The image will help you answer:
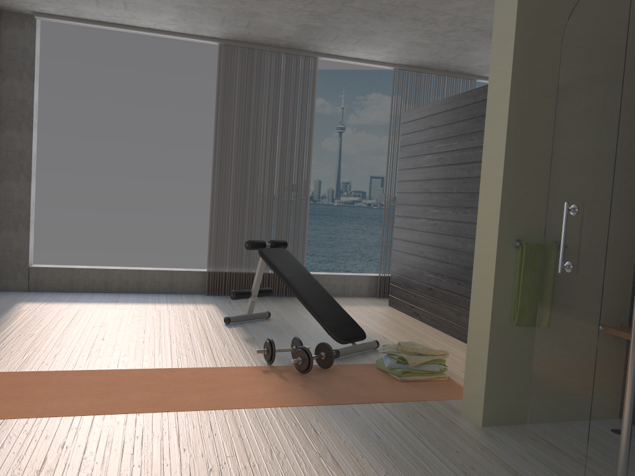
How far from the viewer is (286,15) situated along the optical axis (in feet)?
16.3

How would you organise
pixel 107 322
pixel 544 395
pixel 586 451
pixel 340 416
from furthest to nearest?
1. pixel 107 322
2. pixel 340 416
3. pixel 544 395
4. pixel 586 451

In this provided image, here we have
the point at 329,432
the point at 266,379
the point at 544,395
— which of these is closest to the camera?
the point at 544,395

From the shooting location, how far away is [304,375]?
347 centimetres

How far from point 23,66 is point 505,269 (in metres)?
5.04

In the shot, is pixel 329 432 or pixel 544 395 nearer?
pixel 544 395

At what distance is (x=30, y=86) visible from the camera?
216 inches

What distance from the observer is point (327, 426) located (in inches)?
107

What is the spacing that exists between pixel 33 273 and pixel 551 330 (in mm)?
5074

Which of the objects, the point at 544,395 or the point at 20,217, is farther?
the point at 20,217

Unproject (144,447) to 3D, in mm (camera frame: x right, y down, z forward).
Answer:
(-741, 901, 2360)

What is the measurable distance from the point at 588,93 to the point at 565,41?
30 cm

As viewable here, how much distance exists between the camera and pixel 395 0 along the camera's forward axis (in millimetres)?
4437

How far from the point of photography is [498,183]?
2778mm

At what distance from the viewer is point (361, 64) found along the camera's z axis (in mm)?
6376

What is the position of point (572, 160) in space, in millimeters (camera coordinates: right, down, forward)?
(1080, -327, 2327)

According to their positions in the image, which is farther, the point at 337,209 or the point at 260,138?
the point at 337,209

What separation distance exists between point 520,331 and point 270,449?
1.40 meters

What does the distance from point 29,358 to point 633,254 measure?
3388 millimetres

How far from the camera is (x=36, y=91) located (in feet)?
18.3

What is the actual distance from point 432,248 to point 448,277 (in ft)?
1.34

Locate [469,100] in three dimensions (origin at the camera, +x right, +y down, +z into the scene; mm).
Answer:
(1304, -1187, 4729)

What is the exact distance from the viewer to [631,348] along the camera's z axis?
2.00 metres
